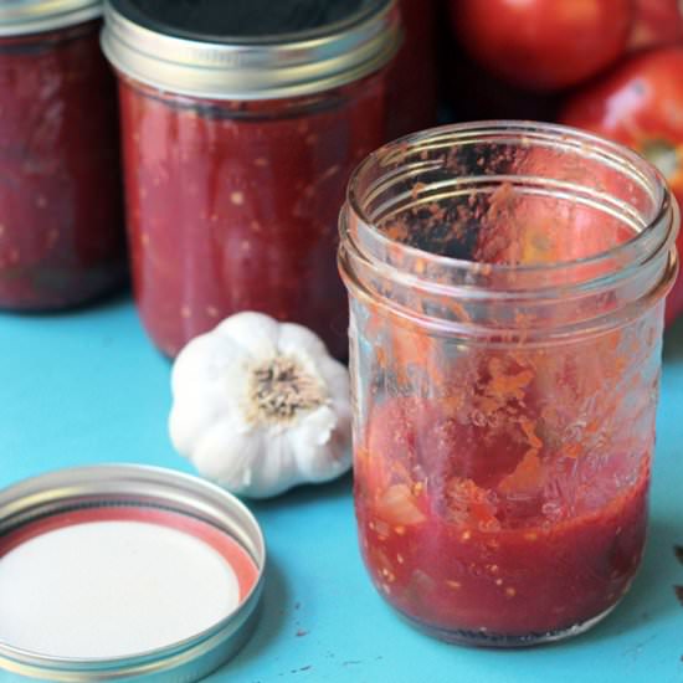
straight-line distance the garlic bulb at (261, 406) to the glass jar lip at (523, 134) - 10.2 centimetres
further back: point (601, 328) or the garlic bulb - the garlic bulb
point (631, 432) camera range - 55.3 centimetres
